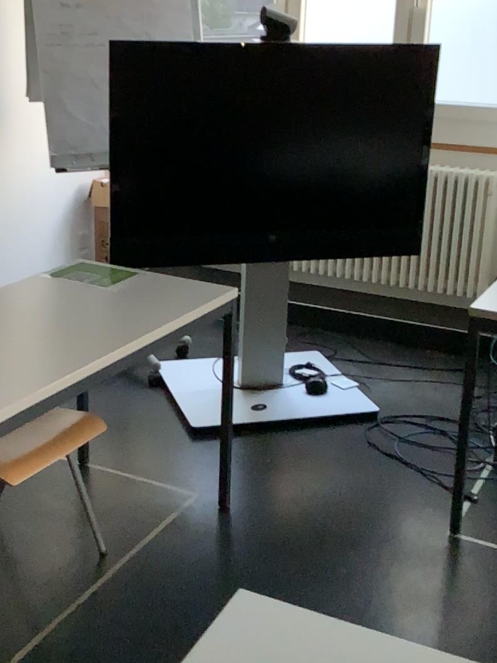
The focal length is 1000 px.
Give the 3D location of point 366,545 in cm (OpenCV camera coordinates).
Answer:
(35, 64, 306)

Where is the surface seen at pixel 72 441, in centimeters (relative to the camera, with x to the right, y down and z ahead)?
(-42, 26, 241)

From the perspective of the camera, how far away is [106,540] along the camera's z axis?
2.99m

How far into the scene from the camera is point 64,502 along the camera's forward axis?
3183mm

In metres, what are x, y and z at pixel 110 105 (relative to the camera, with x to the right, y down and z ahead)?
(-0.52, -0.85, 3.72)

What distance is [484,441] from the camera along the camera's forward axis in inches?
148

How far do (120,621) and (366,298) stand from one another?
256 centimetres

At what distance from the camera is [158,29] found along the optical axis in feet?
13.4

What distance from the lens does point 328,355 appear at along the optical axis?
455 centimetres

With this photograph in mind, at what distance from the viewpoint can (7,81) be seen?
165 inches

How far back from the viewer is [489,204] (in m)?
4.72

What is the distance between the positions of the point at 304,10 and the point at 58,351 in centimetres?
300

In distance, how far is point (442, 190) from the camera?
15.4ft

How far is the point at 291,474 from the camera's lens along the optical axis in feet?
11.4
